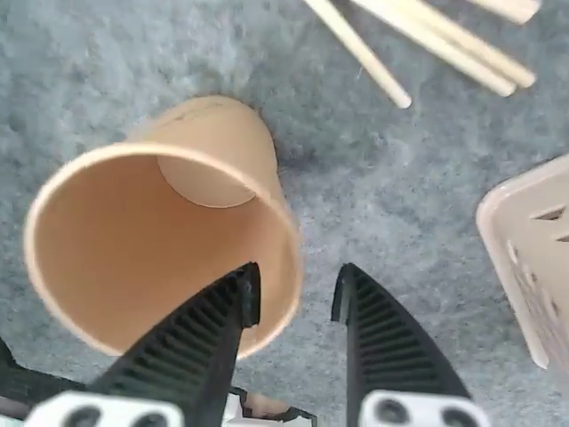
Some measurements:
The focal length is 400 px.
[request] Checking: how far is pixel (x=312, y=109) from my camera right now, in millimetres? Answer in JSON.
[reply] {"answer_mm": 177}
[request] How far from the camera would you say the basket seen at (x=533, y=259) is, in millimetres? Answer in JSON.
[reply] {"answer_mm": 162}
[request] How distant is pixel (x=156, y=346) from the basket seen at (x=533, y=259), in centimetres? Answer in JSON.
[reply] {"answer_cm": 14.8}
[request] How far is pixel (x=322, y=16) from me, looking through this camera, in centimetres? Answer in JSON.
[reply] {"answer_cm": 15.5}
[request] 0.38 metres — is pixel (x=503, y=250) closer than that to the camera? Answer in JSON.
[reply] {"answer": true}
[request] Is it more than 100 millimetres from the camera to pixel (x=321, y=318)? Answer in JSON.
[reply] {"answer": true}
